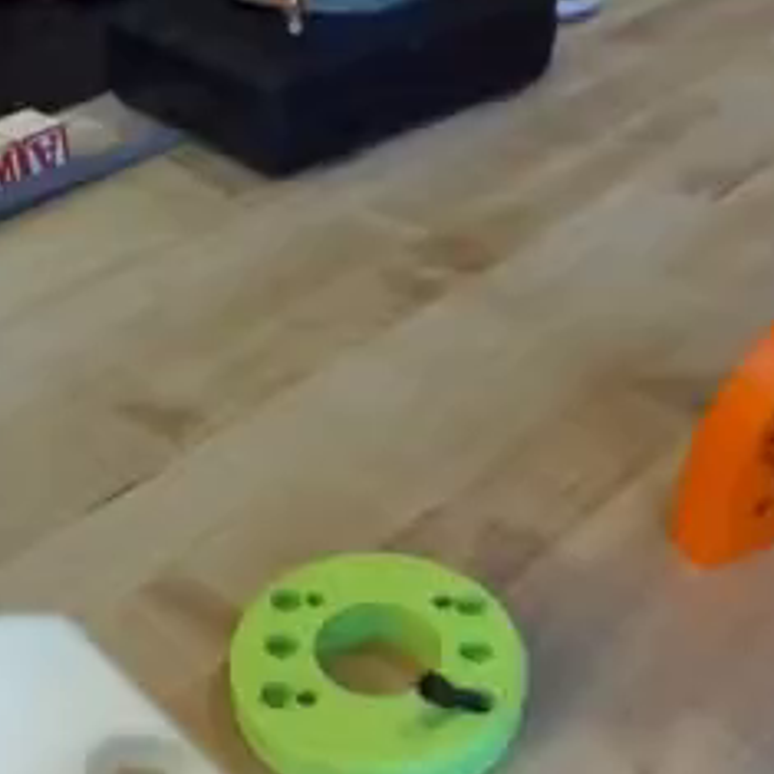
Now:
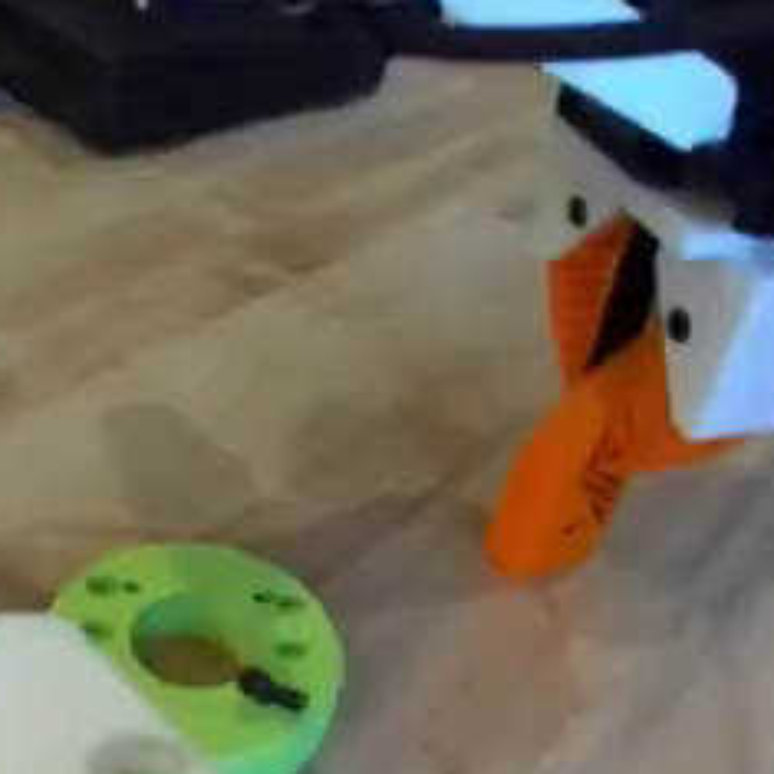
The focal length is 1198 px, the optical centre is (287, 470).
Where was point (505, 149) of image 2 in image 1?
[686, 118]
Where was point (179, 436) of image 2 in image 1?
[357, 448]
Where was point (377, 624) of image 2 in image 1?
[564, 621]
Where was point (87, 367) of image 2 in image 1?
[266, 388]
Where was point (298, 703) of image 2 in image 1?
[483, 705]
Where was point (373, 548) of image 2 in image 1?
[557, 544]
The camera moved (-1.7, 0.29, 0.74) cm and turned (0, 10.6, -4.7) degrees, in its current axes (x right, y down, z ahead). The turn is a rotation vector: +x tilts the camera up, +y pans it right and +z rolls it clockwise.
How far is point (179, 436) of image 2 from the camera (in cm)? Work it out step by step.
Match in image 1: (357, 448)
Lens distortion: small
With the camera's turn undone = (357, 448) rotated by (0, -10.6, 4.7) degrees = (136, 445)
Disparity in x = 136 - 179 = -43 px
Pixels from centre = 136 - 287 = -151 px
Depth = (focal length × move right - pixels from centre × move ahead) / disparity = (1198 × (-1.7) - (-151) × 0.74) / (-43) = (-2036.6 - (-111.74)) / (-43) = -1924.86 / (-43) = 44.8 cm
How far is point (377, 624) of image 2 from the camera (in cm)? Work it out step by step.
Match in image 1: (564, 621)
Lens distortion: small
With the camera's turn undone = (564, 621) rotated by (0, -10.6, 4.7) degrees = (325, 630)
Disparity in x = 325 - 377 = -52 px
Pixels from centre = 325 - 287 = 38 px
Depth = (focal length × move right - pixels from centre × move ahead) / disparity = (1198 × (-1.7) - 38 × 0.74) / (-52) = (-2036.6 - 28.12) / (-52) = -2064.72 / (-52) = 39.7 cm
